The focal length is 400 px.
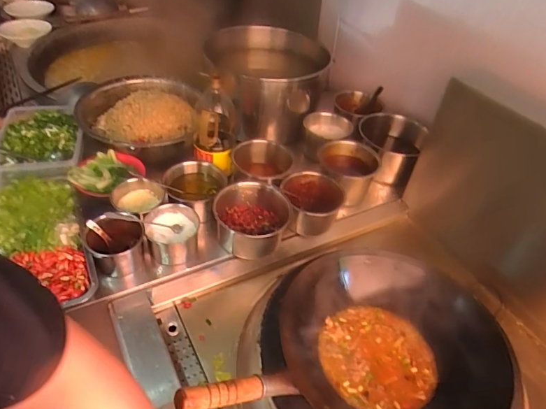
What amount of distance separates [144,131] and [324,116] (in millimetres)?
524

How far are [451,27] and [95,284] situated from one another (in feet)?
3.684

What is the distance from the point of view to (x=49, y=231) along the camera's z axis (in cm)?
80.8

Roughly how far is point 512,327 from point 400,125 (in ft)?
1.953

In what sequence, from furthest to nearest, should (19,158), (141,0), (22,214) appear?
(141,0), (19,158), (22,214)

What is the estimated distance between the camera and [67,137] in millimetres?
1026

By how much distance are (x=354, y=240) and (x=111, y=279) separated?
58.7 cm

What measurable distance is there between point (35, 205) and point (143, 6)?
1.272 metres

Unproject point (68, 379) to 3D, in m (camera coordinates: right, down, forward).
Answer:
(-0.180, 0.154, 0.335)

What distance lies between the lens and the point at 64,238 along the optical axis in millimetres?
812

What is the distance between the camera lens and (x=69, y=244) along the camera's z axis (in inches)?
31.76

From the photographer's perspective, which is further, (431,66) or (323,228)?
(431,66)

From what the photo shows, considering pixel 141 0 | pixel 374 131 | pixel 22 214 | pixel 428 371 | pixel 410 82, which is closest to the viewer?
pixel 428 371

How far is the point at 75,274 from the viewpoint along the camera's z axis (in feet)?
2.517

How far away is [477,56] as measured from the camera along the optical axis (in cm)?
121.3

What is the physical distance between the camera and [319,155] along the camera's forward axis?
108.7 cm

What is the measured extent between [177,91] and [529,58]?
101.7 cm

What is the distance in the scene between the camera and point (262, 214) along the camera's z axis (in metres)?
0.953

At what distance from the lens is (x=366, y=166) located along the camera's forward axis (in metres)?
1.083

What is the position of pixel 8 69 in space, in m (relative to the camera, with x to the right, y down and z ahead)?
(-1.090, -0.553, 1.596)

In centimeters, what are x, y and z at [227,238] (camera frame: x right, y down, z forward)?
(-9.9, 7.3, 84.7)

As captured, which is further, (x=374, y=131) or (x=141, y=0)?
(x=141, y=0)
